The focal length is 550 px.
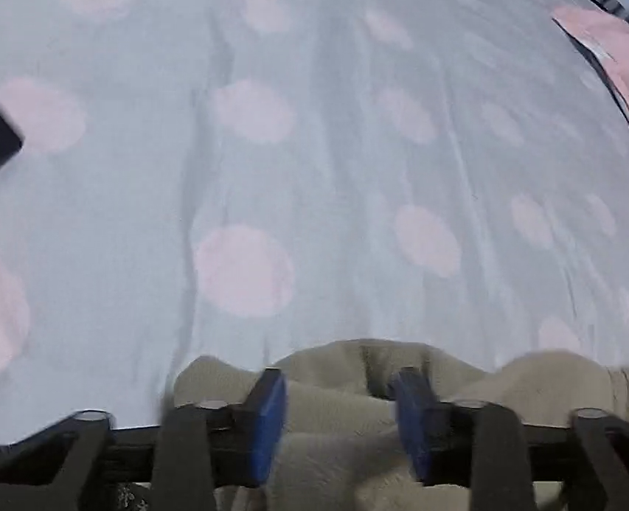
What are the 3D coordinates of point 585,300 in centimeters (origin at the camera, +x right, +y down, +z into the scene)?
(30.4, 5.2, 56.1)

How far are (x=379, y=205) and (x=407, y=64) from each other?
0.231 meters

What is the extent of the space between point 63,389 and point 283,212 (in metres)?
0.206

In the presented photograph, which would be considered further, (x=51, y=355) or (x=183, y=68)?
(x=183, y=68)

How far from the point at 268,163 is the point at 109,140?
0.411 ft

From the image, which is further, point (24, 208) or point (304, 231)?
point (304, 231)

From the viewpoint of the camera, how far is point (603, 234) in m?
0.658

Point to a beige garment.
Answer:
(549,386)

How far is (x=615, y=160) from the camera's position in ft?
2.642

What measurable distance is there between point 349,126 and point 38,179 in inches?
11.10

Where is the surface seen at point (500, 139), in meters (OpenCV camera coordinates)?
(0.224, -0.140, 0.627)

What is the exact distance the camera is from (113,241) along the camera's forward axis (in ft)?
1.062

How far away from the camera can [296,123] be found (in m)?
0.458

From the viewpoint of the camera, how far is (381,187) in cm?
47.5

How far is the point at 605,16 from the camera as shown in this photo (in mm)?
984

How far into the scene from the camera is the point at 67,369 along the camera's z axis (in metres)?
0.273

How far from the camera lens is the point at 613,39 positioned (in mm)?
963

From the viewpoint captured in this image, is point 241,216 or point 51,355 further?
point 241,216
